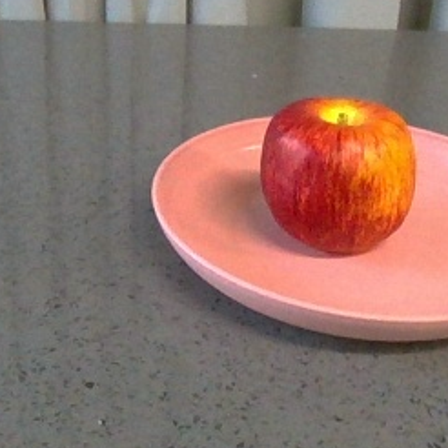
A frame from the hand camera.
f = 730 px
10 cm: is the apple wider than that? True or false?
false
